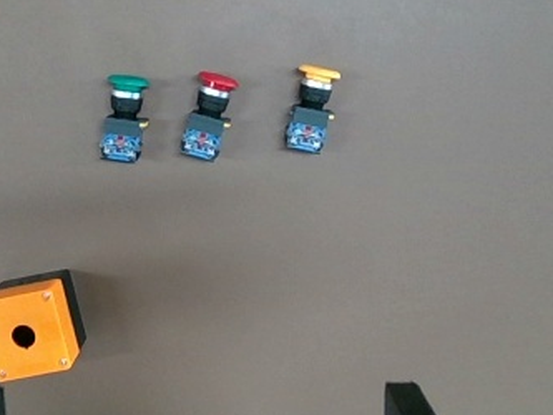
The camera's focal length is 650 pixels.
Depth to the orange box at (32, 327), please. 22.6in.
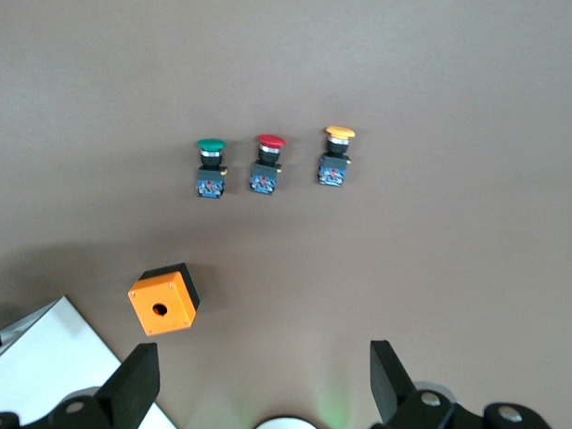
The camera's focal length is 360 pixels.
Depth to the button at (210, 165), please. 19.6in.
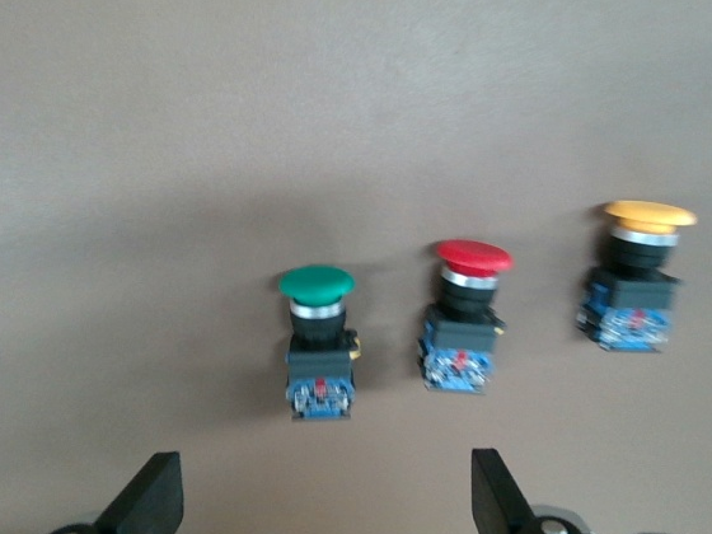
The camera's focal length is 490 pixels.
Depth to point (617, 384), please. 11.6in.
